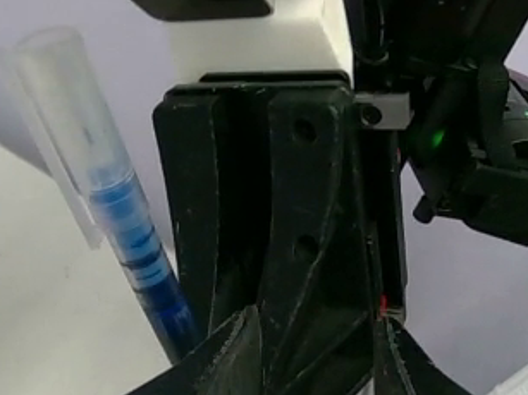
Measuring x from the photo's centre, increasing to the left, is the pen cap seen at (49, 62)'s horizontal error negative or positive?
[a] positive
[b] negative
a

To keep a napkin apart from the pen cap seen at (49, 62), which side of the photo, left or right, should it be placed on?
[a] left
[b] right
b

